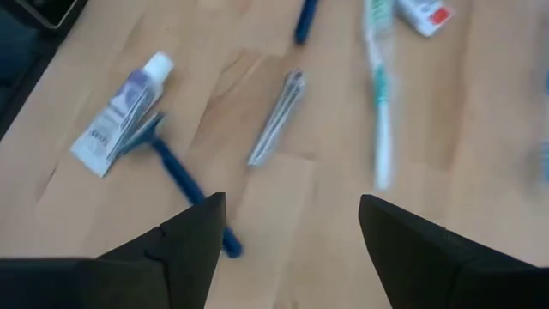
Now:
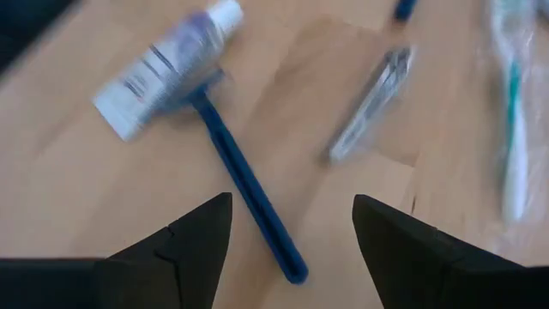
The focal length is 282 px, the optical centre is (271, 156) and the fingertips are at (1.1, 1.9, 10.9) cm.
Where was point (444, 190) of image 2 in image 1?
[336, 175]
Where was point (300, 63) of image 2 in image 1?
[225, 92]
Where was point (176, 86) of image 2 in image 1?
[130, 129]
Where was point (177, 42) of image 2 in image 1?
[125, 97]
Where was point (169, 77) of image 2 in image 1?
[124, 124]
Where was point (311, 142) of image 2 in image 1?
[239, 152]
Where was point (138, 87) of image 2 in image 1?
[102, 135]
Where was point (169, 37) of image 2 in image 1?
[119, 94]
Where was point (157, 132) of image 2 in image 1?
[122, 166]
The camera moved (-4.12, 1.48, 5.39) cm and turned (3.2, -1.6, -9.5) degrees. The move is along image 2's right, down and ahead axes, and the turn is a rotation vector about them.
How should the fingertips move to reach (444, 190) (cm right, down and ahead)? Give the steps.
In image 1: (336, 175)
Lens distortion: small
Corrected for the turn = (336, 175) rotated by (-3.2, 1.6, 9.5) degrees = (339, 202)
Shift in x = 339 - 444 = -105 px
Pixels from centre = 339 - 271 = 68 px
Depth = (focal length × move right - pixels from centre × move ahead) / shift = (282 × (-4.12) - 68 × 5.39) / (-105) = (-1161.84 - 366.52) / (-105) = -1528.36 / (-105) = 14.6 cm
Right of the camera = (x - centre x) × depth / focal length = (444 - 271) × 14.6 / 282 = 9.0 cm
Down from the camera = (y - centre y) × depth / focal length = (190 - 156) × 14.6 / 282 = 1.8 cm
From the fingertips = (right, down, depth) - fingertips = (9.0, 1.8, 14.6) - (1.1, 1.9, 10.9) = (7.9, -0.1, 3.7) cm
Between the fingers? no
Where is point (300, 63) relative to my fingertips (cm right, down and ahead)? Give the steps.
In image 1: (225, 92)
Lens distortion: small
Corrected for the turn = (225, 92) rotated by (-3.2, 1.6, 9.5) degrees = (243, 103)
Shift in x = 243 - 300 = -57 px
Pixels from centre = 243 - 271 = -28 px
Depth = (focal length × move right - pixels from centre × move ahead) / shift = (282 × (-4.12) - (-28) × 5.39) / (-57) = (-1161.84 - (-150.92)) / (-57) = -1010.92 / (-57) = 17.7 cm
Right of the camera = (x - centre x) × depth / focal length = (300 - 271) × 17.7 / 282 = 1.8 cm
Down from the camera = (y - centre y) × depth / focal length = (63 - 156) × 17.7 / 282 = -5.8 cm
From the fingertips = (right, down, depth) - fingertips = (1.8, -5.8, 17.7) - (1.1, 1.9, 10.9) = (0.7, -7.7, 6.8) cm
Between the fingers? no
